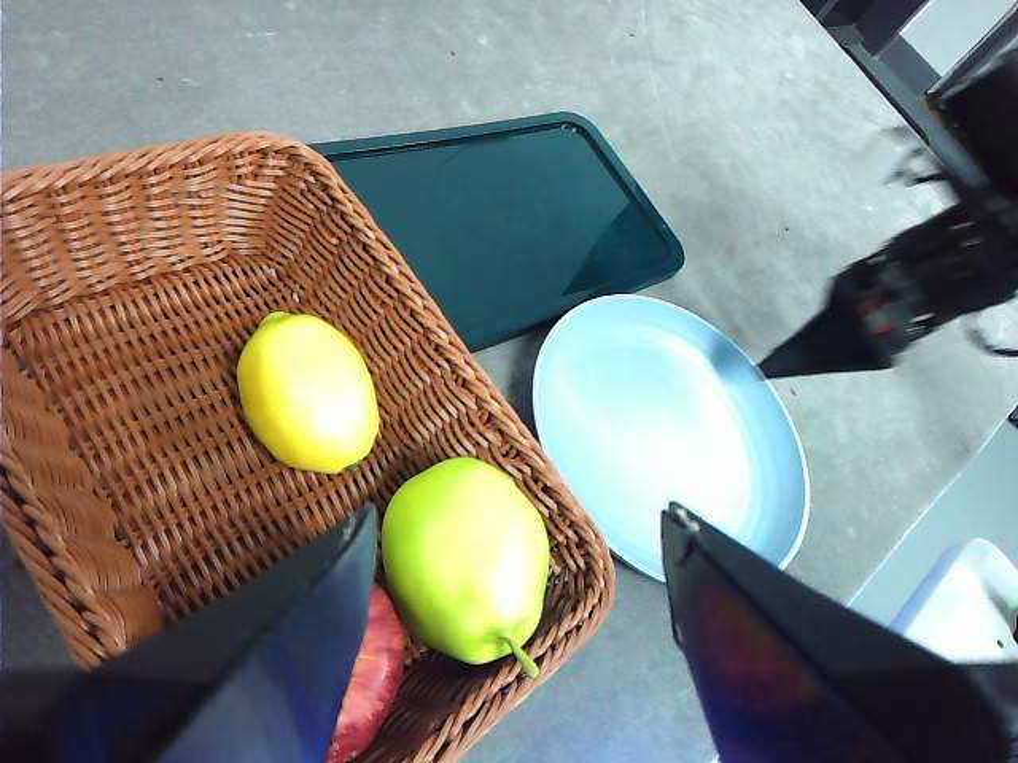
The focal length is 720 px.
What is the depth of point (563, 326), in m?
0.447
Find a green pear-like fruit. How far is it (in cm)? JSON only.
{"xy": [465, 557], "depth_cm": 27.6}
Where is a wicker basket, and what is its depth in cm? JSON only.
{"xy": [129, 239], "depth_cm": 34.2}
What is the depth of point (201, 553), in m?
0.304
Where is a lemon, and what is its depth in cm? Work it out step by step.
Position in the image: (306, 390)
Edge pixels: (309, 315), (309, 471)
Size in pixels = 471 - 315 = 156 px
Actual size: about 6.9 cm
Distance from the camera = focal length * actual size / size in pixels = 720 * 6.9 / 156 = 31.8 cm
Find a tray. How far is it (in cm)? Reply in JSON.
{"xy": [495, 215], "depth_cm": 48.9}
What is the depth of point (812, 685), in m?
0.067
